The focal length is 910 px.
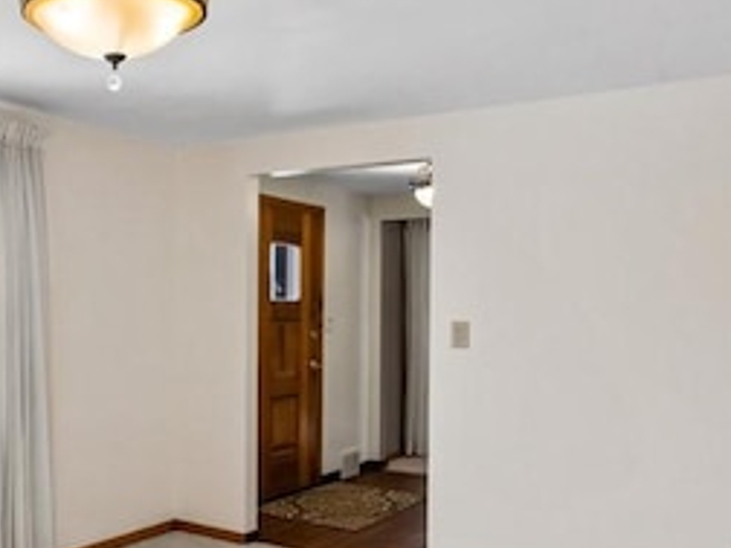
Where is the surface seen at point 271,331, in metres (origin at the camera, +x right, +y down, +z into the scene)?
(-0.66, 0.40, 6.17)

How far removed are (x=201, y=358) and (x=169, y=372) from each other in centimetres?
23

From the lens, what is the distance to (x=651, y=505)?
166 inches

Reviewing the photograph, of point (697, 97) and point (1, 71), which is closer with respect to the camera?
point (1, 71)

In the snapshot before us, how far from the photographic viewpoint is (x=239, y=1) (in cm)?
292

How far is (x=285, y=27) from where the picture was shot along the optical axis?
10.5 feet

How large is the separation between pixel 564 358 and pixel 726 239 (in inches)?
32.0

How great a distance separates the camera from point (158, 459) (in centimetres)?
526

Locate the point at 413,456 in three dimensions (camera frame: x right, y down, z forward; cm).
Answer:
(37, 163, 824)

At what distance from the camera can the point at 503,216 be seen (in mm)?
4566

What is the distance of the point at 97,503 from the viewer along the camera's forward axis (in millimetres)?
4751

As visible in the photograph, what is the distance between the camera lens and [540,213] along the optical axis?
14.7 feet

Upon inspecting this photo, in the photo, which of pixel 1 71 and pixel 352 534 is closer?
pixel 1 71

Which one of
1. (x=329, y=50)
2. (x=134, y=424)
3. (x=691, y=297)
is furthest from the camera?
(x=134, y=424)

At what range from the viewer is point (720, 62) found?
3944 millimetres

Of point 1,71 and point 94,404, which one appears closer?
point 1,71

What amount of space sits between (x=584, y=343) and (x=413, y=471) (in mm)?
3612

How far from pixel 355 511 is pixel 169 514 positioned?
134 centimetres

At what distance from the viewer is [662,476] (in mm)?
4194

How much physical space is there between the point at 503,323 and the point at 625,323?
1.73ft

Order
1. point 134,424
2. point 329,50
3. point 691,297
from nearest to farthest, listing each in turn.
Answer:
point 329,50
point 691,297
point 134,424

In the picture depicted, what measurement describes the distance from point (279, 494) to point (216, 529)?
1128 mm

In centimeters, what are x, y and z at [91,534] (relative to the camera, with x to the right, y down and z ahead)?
(-149, 143, 471)
